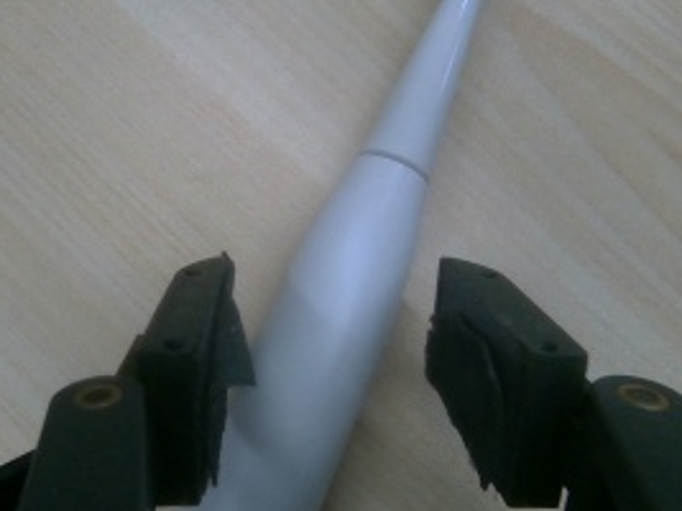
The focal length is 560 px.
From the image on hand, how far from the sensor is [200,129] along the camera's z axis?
0.13 meters

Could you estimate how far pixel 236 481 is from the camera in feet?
0.30

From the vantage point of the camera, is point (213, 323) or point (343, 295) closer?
point (213, 323)

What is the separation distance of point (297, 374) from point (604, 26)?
0.383 ft

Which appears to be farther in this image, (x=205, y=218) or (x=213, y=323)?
(x=205, y=218)

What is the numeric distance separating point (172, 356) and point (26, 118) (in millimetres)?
95

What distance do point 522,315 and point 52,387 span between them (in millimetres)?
103

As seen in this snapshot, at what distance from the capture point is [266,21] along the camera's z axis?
13.8 centimetres

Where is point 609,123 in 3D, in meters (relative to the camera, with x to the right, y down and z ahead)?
(0.064, -0.032, 0.142)

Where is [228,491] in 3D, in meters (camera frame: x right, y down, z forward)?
(-0.019, 0.039, 0.089)

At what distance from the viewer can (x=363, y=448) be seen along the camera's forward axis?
0.13 m

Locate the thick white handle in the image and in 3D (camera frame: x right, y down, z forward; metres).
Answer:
[343, 302], at (0.000, 0.009, 0.110)

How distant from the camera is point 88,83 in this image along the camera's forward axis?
0.13m

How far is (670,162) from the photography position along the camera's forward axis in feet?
0.47

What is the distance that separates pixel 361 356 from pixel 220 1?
3.72 inches

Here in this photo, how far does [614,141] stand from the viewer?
14.2cm

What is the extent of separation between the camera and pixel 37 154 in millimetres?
128

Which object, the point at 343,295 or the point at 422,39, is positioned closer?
the point at 343,295
